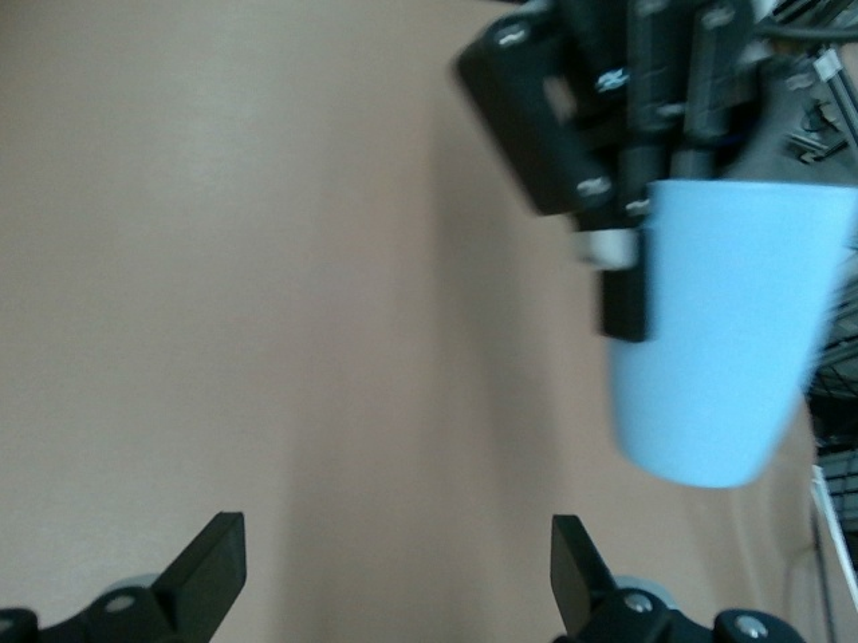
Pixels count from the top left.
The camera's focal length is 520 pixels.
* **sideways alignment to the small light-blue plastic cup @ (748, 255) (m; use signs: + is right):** +0.108
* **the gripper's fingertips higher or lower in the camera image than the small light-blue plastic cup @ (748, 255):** lower
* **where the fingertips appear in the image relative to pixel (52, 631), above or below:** above
